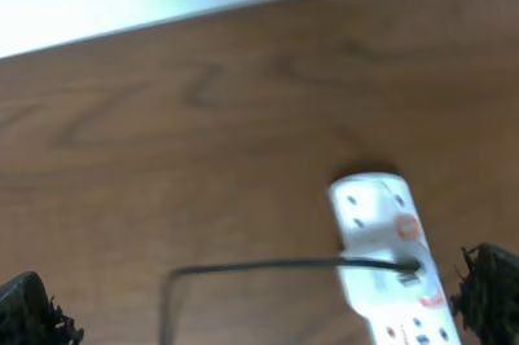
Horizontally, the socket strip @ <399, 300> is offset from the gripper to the right.
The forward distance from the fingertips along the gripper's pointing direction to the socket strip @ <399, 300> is 16.5 cm.
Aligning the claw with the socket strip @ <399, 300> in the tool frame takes 11.5 cm right and 16.8 cm down.
